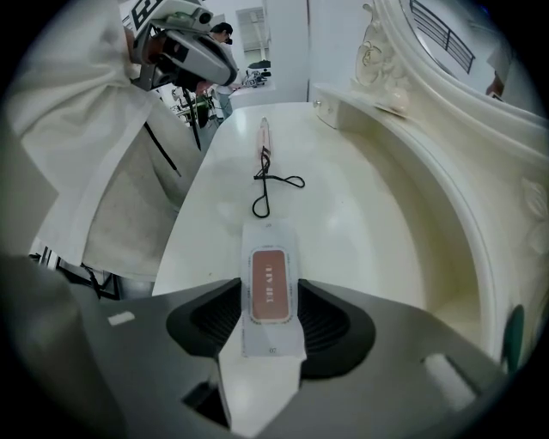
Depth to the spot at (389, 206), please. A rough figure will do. Along the camera's viewing axis, the spot at (389, 206) is 15 centimetres out.
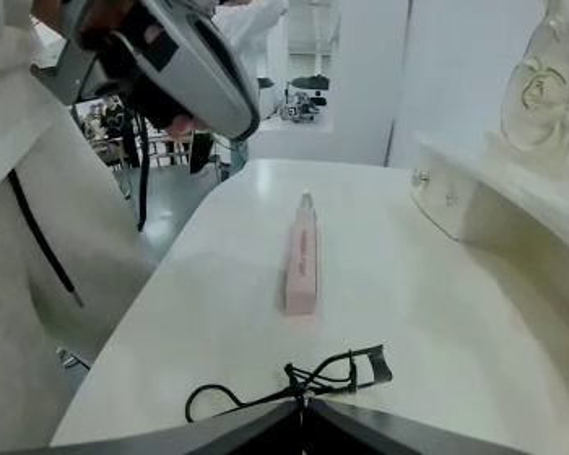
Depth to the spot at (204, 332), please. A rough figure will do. Along the camera's viewing axis, the spot at (204, 332) is 14 centimetres out.
